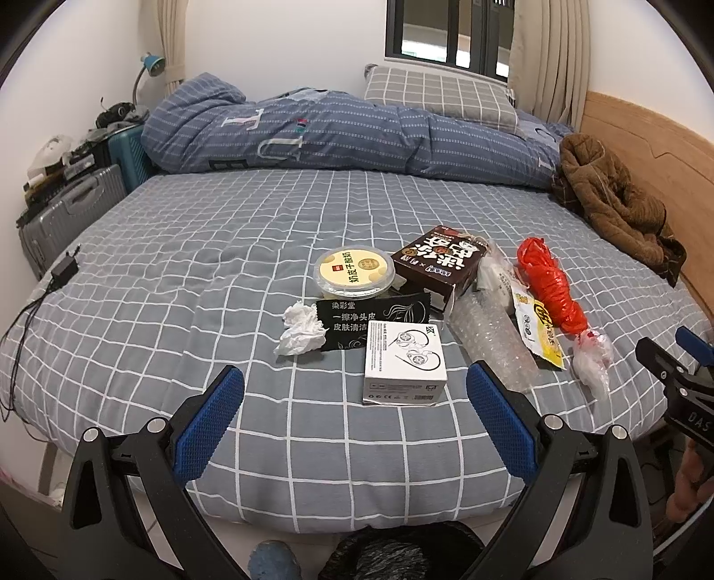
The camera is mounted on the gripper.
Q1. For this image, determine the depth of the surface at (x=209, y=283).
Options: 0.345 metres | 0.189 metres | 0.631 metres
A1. 0.345 metres

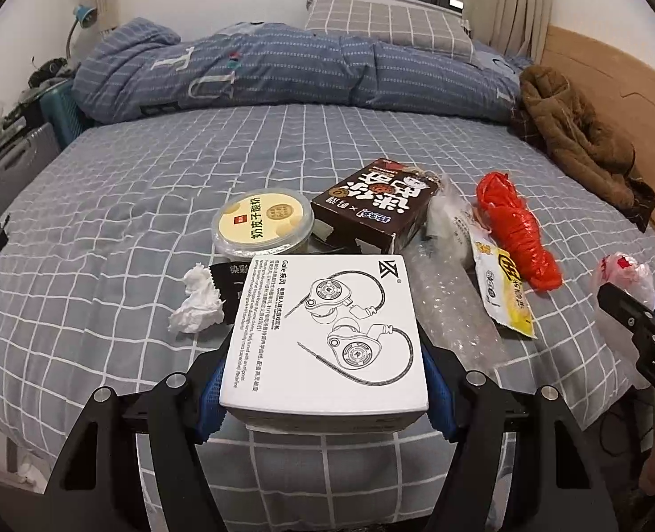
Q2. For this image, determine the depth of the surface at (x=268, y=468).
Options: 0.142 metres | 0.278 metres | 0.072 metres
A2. 0.142 metres

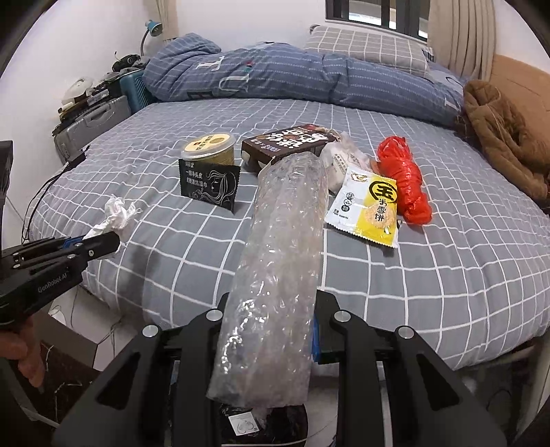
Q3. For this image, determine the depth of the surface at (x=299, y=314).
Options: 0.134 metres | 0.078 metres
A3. 0.078 metres

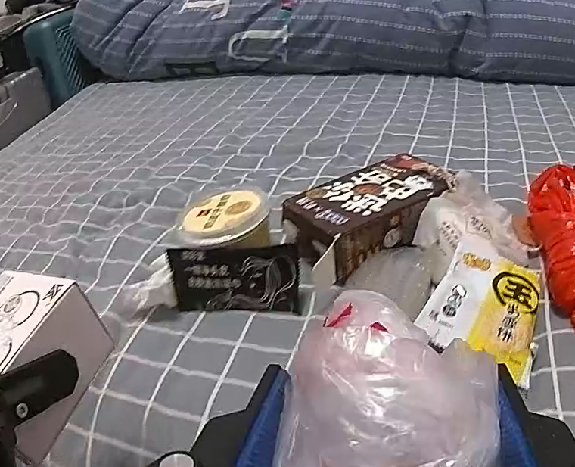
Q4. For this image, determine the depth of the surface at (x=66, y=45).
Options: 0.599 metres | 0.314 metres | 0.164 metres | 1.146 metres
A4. 1.146 metres

